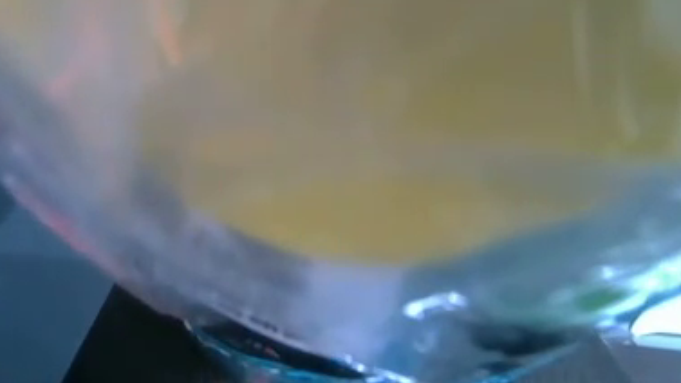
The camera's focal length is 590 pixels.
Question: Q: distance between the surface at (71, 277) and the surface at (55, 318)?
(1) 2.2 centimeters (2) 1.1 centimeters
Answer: (1)

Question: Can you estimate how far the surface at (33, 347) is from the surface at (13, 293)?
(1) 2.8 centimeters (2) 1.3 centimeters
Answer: (1)

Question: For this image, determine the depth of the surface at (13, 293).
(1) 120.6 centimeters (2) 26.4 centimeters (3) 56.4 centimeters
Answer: (2)

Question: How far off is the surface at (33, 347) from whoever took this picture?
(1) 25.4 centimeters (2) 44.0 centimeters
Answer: (1)

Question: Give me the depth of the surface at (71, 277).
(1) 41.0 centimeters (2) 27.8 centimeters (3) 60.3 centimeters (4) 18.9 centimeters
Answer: (2)

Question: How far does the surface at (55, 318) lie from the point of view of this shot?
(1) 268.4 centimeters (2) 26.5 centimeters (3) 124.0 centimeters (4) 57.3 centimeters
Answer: (2)

